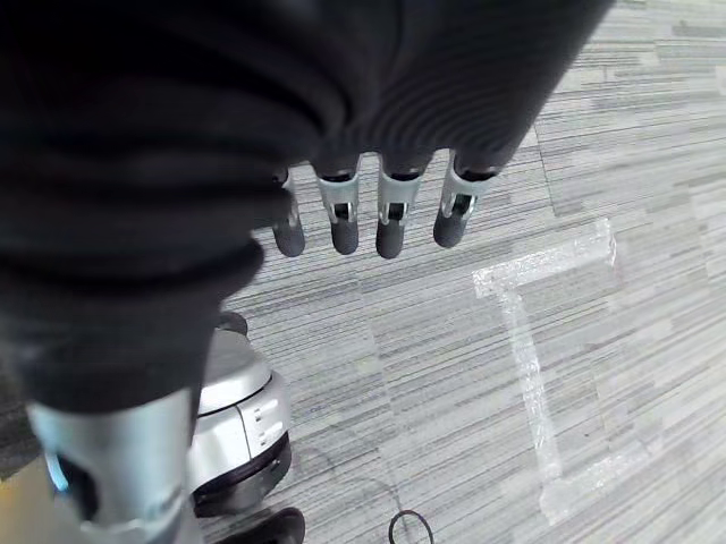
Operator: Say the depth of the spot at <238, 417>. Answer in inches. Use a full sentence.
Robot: In this image, the depth of the spot at <238, 417> is roughly 9.5 in.
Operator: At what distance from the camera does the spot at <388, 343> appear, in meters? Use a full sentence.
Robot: The distance between the lens and the spot at <388, 343> is 0.629 m.
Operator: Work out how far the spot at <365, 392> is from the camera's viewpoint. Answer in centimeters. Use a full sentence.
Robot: The estimated depth of the spot at <365, 392> from the camera is 61.4 cm.
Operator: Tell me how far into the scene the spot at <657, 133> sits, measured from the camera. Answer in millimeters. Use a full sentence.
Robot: From where the picture was taken, the spot at <657, 133> is about 805 mm away.
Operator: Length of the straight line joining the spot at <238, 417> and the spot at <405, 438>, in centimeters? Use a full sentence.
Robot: From the spot at <238, 417> to the spot at <405, 438> it is 46.2 cm.
